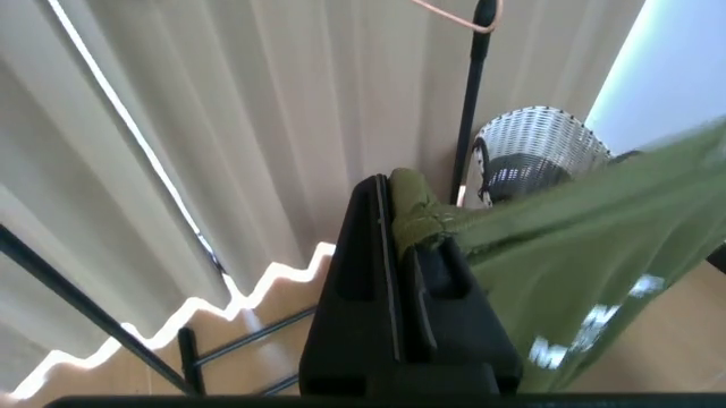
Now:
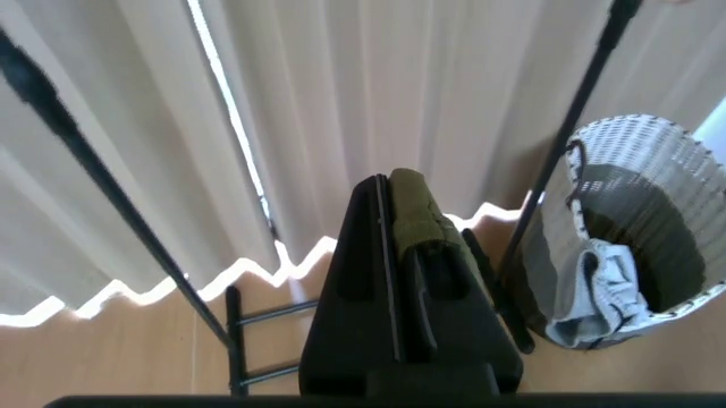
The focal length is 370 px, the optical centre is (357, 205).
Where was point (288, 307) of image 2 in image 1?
[245, 338]
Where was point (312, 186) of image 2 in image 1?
[248, 216]
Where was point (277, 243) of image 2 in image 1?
[224, 276]
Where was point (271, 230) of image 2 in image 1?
[216, 265]
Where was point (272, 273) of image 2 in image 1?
[223, 308]
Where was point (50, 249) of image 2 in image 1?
out of view
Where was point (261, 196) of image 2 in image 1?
[198, 234]
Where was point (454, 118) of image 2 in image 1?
[372, 132]
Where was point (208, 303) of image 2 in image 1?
[158, 351]
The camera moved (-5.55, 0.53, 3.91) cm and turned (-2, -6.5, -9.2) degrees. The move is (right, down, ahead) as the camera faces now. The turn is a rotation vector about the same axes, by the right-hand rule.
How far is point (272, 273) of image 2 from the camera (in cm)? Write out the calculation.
Same point in image 1: (223, 308)
Lens distortion: small
Corrected for the turn = (223, 308) rotated by (2, 6.5, 9.2) degrees = (257, 272)
Shift in x = 257 - 272 = -15 px
Pixels from centre = 257 - 357 = -100 px
Depth = (focal length * move right - pixels from centre * move ahead) / shift = (370 * (-5.55) - (-100) * 3.91) / (-15) = (-2053.5 - (-391)) / (-15) = -1662.5 / (-15) = 110.8 cm
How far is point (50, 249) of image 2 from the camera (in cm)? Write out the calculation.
Same point in image 1: out of view, so can't triangulate
Depth by eye ≈ 87.4 cm
